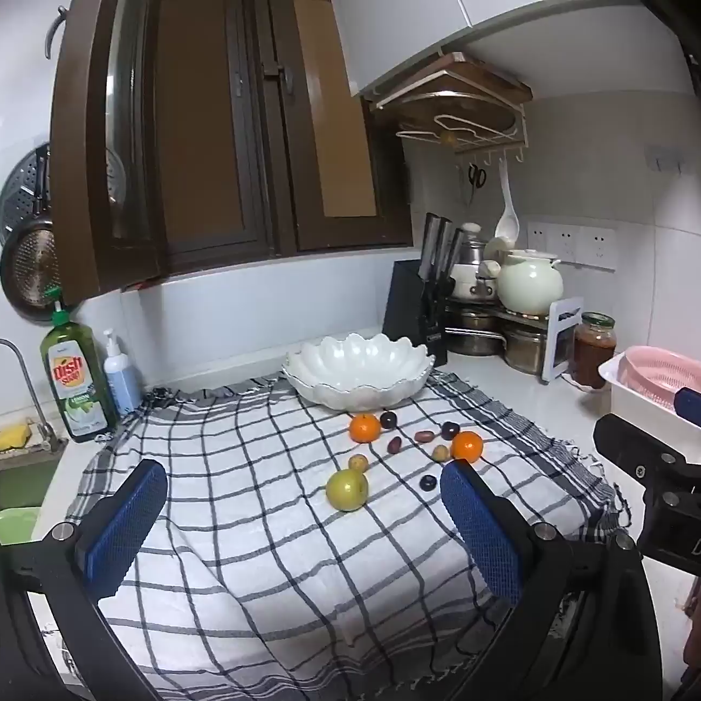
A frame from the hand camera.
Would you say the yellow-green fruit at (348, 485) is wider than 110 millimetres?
no
